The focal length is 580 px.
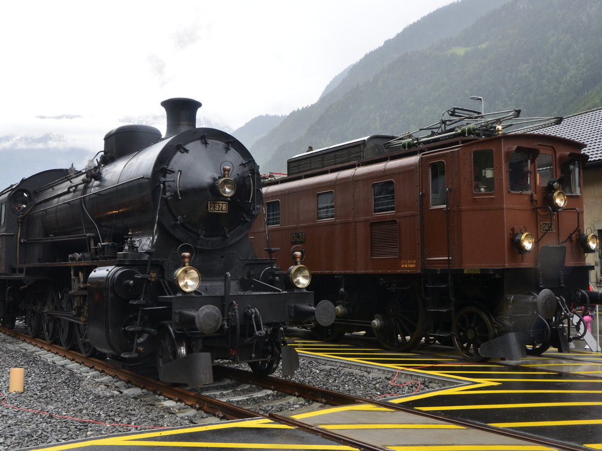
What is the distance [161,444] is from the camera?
15.9 ft

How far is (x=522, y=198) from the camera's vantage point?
930 centimetres

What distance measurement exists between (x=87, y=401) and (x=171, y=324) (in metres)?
1.32

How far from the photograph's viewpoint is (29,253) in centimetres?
1178

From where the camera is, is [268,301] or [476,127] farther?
[476,127]

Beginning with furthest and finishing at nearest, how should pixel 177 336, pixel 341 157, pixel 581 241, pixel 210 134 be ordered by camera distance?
pixel 341 157, pixel 581 241, pixel 210 134, pixel 177 336

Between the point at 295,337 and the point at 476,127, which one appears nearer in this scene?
the point at 476,127

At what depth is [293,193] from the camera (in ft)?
43.2

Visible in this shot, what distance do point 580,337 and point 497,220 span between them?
8.30 feet

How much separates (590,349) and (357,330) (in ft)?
14.2

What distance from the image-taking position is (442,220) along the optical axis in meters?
9.73

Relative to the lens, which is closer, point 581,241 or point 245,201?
point 245,201

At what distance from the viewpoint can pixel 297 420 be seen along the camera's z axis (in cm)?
548

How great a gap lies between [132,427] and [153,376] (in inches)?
103

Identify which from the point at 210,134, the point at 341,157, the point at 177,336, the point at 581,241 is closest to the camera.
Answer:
the point at 177,336

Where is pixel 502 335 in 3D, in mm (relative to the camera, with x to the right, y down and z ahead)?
(3103, 1696, 8927)

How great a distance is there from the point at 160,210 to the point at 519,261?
5485 millimetres

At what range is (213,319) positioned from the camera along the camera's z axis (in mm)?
6378

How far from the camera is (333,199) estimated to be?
475 inches

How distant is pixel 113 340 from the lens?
22.9ft

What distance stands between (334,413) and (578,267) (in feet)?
19.7

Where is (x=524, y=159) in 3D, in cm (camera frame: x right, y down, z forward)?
(367, -108, 950)

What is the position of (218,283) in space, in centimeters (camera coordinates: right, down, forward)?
(-111, 79, 782)
